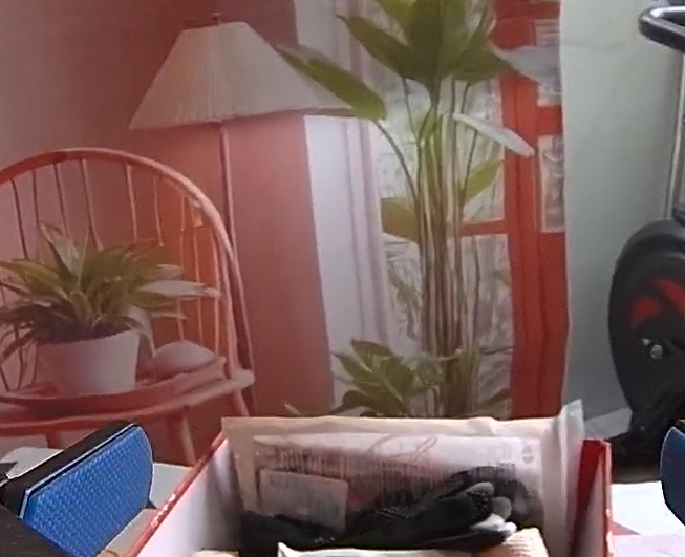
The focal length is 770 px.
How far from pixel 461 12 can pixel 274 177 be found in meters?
0.341

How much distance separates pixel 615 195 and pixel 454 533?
120.2 centimetres

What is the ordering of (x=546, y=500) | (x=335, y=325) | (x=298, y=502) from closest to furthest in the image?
(x=546, y=500), (x=298, y=502), (x=335, y=325)

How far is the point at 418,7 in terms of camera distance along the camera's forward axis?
1008mm

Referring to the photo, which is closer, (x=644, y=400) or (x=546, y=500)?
(x=546, y=500)

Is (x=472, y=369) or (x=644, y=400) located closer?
(x=472, y=369)

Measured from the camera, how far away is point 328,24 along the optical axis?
0.986 metres

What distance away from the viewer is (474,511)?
51.3 centimetres

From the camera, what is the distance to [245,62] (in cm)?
97.3

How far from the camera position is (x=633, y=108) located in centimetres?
151.4

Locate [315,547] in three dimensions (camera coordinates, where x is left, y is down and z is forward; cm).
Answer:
(2.2, 19.8, 55.7)

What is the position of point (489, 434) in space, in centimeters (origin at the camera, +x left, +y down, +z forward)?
(-10.4, 11.2, 54.7)

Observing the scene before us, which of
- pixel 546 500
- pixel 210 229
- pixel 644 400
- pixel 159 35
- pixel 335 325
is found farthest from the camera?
pixel 644 400

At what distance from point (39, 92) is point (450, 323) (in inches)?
26.24

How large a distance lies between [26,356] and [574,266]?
1070mm

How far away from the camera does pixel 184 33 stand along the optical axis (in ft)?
3.087

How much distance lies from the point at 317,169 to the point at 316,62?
143 mm

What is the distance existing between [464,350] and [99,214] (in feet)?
1.878

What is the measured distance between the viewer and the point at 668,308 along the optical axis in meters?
1.328

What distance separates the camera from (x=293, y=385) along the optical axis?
113.6 cm

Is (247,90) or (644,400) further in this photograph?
(644,400)

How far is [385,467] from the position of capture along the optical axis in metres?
0.579

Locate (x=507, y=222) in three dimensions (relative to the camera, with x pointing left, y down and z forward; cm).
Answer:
(-24.2, -8.1, 113.9)
